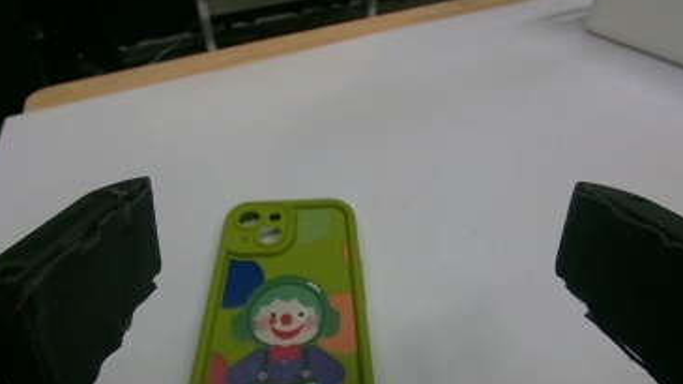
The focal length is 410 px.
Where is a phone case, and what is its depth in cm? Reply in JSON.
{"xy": [283, 353], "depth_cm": 17.5}
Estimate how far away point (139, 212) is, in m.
0.079
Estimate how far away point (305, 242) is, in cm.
22.1
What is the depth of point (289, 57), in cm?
43.0
